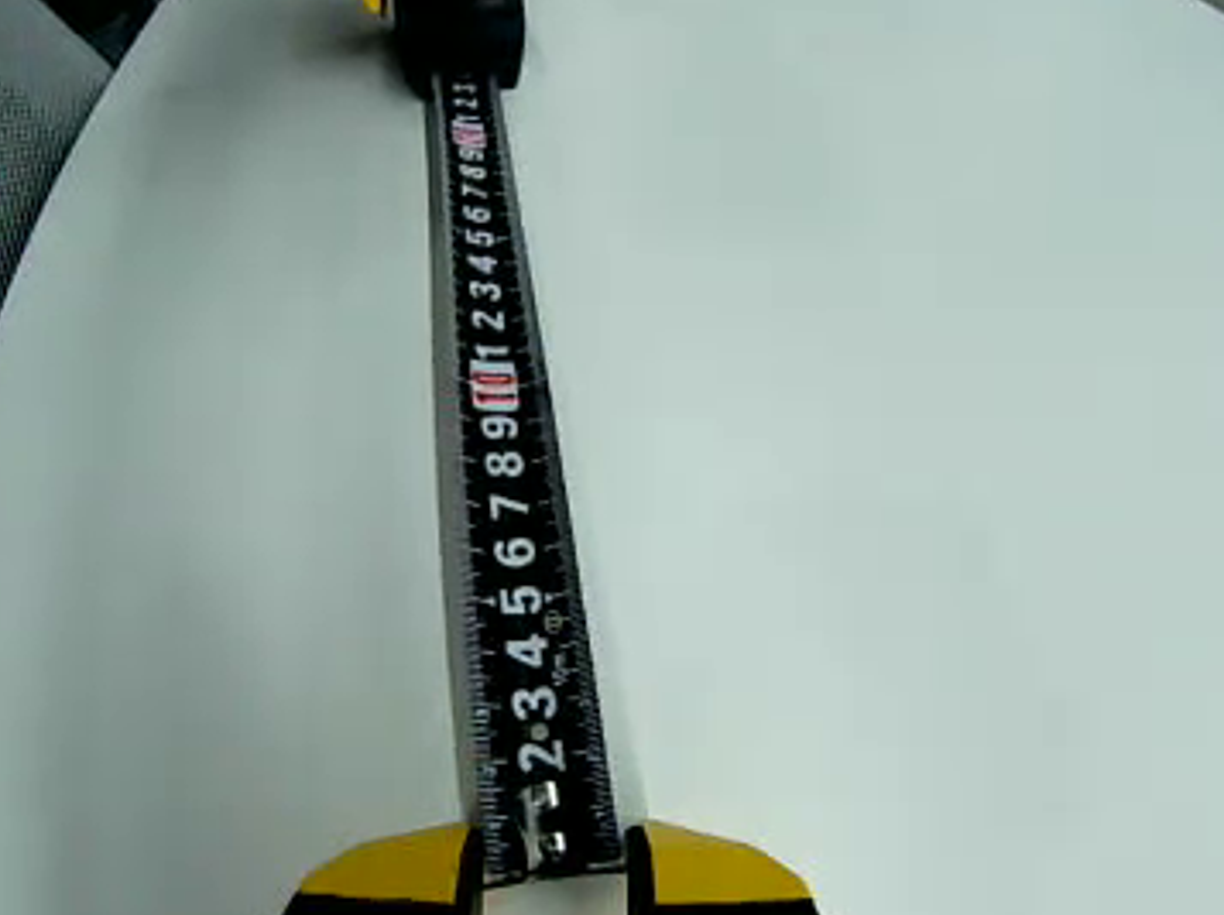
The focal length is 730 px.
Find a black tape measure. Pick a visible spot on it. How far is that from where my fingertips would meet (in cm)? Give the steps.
Where the fingertips would meet: at (583, 795), depth ≈ 12.5 cm
Black tape measure: at (543, 803), depth ≈ 11.8 cm
Forward = object depth - fingertip depth = 11.8 - 12.5 = -0.7 cm
Right of the fingertips ≈ -0.7 cm
Down from the fingertips ≈ -0.2 cm
Straight-line distance = √(forward² + right² + down²) = √((-0.7)² + (-0.7)² + (-0.2)²) = 1.0 cm
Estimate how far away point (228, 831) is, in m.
0.123
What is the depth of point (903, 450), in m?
0.160
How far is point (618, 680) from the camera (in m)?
0.138
